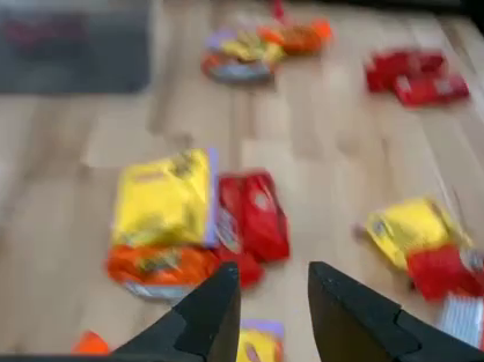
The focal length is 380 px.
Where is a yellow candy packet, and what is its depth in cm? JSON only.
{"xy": [411, 227], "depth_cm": 27.0}
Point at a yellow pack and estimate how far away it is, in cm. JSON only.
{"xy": [166, 194], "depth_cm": 26.5}
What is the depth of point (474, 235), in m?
0.29
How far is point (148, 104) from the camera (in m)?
0.36
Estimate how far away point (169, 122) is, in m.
0.34
